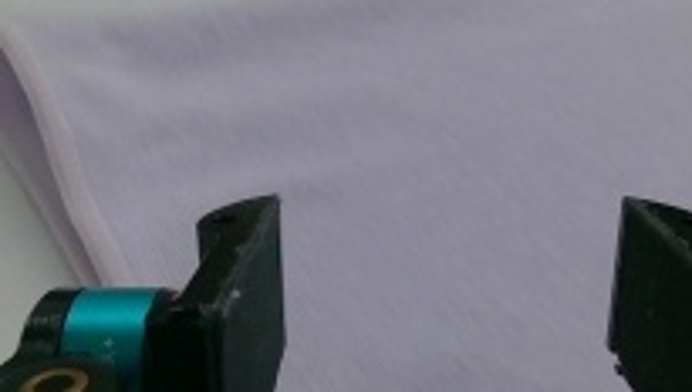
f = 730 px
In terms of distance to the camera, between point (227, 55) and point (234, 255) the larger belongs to point (227, 55).
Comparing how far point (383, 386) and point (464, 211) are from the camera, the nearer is point (383, 386).
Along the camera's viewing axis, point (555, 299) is 19 centimetres out.
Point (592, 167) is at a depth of 24 centimetres.
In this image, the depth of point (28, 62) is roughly 22 centimetres.
